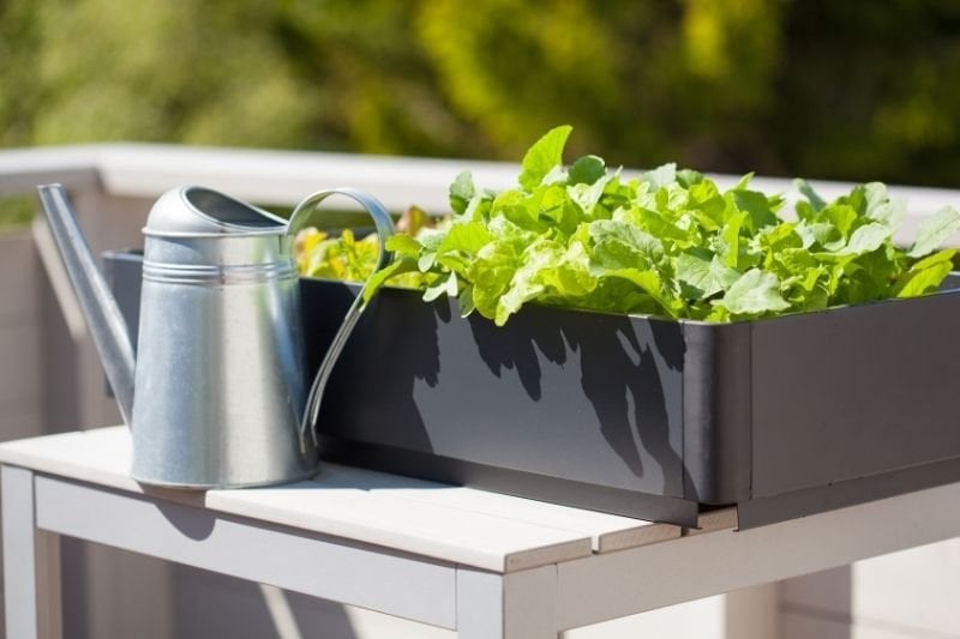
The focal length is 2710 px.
**Question:** Could you estimate how far the watering can handle seen at 357,303 is from the camera, in centimeters? Return JSON.
**Answer:** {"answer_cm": 240}

**Question:** From this vantage point, how far off is the watering can spout, in centimeters? Return JSON.
**Answer:** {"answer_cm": 257}

**Question:** Please tell me the depth of the green leaf seen at 754,295 as seen from the camera. In centimeters, please. Return JSON.
**Answer:** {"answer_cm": 224}

**Question:** depth from camera for the metal watering can seen at 211,338
In centimeters, please. Return JSON.
**Answer:** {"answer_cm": 242}

**Question:** Find the distance between point 727,397 and the camera. In centimeters, please. Return JSON.
**Answer:** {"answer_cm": 221}

**Question:** What's the camera's distance to point 916,347, in centimeters? Return JSON.
**Answer:** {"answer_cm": 235}

